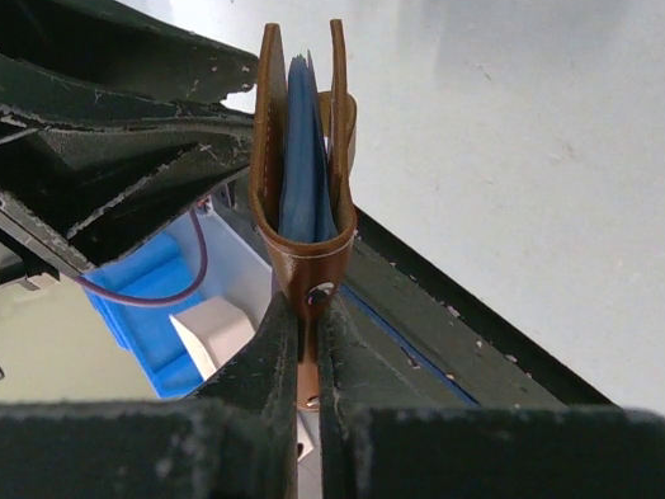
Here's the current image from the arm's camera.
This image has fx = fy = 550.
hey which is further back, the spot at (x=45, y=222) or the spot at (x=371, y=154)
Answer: the spot at (x=371, y=154)
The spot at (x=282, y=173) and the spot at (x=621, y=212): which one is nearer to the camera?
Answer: the spot at (x=282, y=173)
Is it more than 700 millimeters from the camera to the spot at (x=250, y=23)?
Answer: no
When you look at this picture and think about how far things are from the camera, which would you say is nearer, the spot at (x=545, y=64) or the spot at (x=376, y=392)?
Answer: the spot at (x=376, y=392)
